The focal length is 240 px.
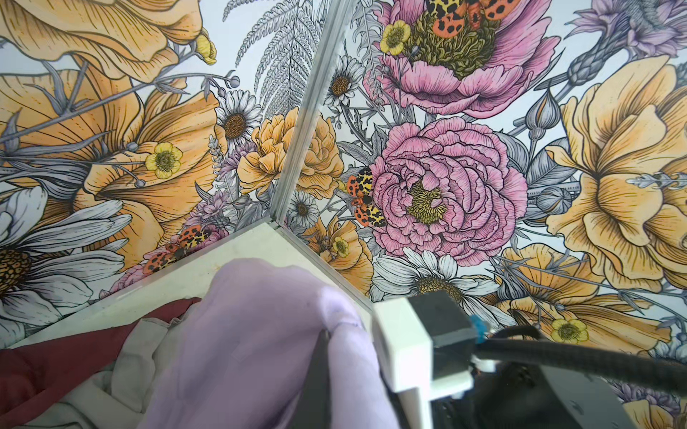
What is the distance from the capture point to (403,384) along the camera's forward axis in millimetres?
115

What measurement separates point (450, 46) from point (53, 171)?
0.646 metres

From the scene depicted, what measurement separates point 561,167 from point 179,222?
29.48 inches

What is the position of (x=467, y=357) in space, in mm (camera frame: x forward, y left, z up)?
(116, -64, -68)

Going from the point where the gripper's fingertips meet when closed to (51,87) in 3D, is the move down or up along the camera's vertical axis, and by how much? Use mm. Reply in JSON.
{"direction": "up", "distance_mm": 174}

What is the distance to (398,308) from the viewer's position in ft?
0.414

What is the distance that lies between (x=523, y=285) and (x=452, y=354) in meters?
0.547

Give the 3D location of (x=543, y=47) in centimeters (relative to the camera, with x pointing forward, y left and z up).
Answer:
(39.8, -34.5, 24.5)

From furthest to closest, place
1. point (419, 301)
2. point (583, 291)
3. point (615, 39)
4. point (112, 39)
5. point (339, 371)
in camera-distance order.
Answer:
point (583, 291)
point (615, 39)
point (112, 39)
point (419, 301)
point (339, 371)

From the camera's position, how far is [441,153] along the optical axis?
0.525 metres

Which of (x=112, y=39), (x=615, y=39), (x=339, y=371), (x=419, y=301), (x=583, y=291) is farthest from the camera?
(x=583, y=291)

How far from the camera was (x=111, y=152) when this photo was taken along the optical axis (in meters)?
0.344

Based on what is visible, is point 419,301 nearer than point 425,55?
Yes

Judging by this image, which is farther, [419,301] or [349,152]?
[349,152]

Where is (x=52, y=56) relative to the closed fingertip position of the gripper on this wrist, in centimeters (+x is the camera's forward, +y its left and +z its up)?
(15.9, 29.7, 19.9)

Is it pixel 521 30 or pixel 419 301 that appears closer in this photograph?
pixel 419 301

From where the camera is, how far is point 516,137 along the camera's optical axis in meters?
0.451

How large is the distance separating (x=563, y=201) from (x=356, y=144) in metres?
0.431

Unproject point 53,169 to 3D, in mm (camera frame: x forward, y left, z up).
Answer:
(302, 354, 44)

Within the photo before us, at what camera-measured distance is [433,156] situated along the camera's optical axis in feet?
1.756

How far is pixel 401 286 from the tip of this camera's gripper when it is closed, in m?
0.634

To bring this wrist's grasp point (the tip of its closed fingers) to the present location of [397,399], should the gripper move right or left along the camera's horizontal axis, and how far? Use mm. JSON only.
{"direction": "right", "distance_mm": 33}

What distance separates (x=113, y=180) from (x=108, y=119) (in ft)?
0.302

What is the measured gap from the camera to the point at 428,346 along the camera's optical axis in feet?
0.354

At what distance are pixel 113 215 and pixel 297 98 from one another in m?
0.432

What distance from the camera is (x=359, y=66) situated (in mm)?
556

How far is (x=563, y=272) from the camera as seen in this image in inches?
18.83
